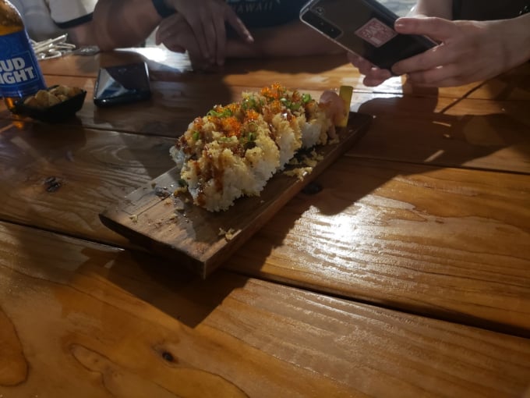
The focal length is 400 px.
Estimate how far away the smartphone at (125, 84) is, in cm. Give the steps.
Opposite edges: (94, 89), (149, 79)
Actual size across the line of sight ≈ 9.1 cm
Size in the image = √((149 - 94)² + (89 - 79)²) = 56 px
Distance from the camera = focal length · actual size / size in the image = 400 · 9.1 / 56 = 65.0 cm
